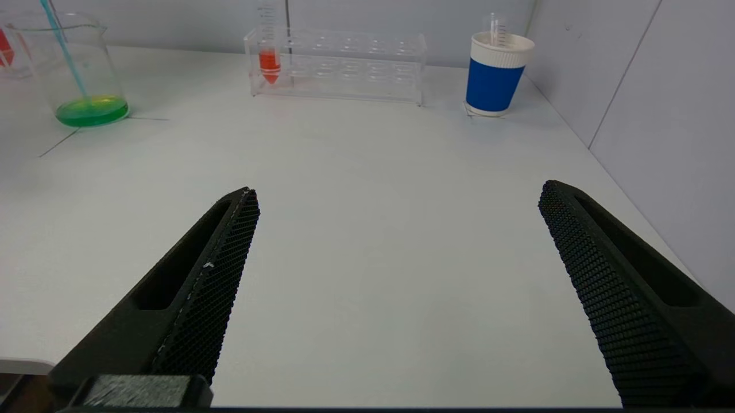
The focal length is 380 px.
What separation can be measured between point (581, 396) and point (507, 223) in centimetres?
15.2

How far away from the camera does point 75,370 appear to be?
64 mm

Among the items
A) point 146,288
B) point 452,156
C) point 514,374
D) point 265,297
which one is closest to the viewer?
point 146,288

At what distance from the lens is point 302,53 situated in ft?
2.175

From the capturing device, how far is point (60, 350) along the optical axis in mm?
219

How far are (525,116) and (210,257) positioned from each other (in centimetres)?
50.7

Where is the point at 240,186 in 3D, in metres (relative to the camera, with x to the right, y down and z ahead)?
(-0.122, -0.024, 0.352)

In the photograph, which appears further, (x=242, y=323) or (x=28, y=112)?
(x=28, y=112)

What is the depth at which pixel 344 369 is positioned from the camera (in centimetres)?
22.1

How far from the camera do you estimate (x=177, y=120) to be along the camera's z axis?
0.451m

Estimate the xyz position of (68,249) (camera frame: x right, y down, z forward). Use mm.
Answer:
(-229, 29, 281)

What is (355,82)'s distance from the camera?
54.9cm

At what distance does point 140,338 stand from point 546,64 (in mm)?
638

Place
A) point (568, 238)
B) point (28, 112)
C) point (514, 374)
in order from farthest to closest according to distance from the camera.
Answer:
point (28, 112), point (514, 374), point (568, 238)

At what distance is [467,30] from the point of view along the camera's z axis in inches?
24.92

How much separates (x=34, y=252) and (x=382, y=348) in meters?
0.268

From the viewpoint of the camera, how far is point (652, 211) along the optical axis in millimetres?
344

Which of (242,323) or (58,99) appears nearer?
(242,323)

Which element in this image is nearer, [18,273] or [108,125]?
[18,273]

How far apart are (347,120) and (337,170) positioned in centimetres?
11.5

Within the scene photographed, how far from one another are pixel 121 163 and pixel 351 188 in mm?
233

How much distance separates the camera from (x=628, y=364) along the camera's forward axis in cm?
8.1

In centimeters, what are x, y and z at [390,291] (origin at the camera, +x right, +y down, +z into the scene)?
(1.5, 5.7, 26.7)
